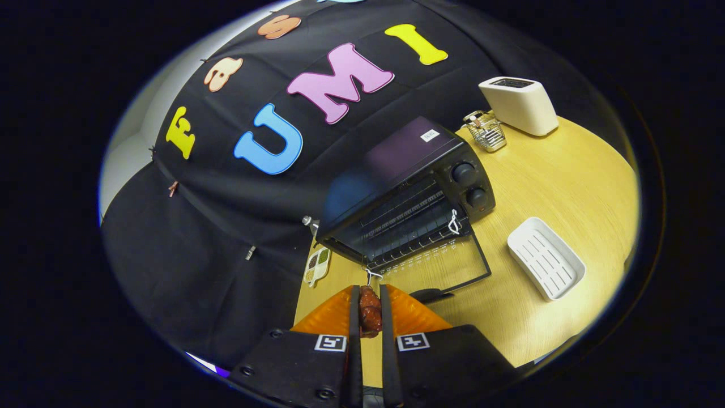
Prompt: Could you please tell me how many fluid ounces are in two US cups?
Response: There are 16 US fluid ounces in two US cups.

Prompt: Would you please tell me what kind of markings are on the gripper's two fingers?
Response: Each finger has a square black-and-white marker on it.

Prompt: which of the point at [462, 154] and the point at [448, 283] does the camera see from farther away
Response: point at [448, 283]

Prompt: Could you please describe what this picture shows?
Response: A gripper holds a small reddish-brown object in front of an open black toaster oven on a wooden table, with colourful letters on a black cloth behind it.

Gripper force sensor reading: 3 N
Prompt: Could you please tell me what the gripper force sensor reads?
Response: The gripper force sensor reads 3 N.

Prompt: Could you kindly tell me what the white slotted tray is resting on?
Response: The white slotted tray is on the wooden table.

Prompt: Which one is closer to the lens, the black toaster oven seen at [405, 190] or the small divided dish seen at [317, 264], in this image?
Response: black toaster oven

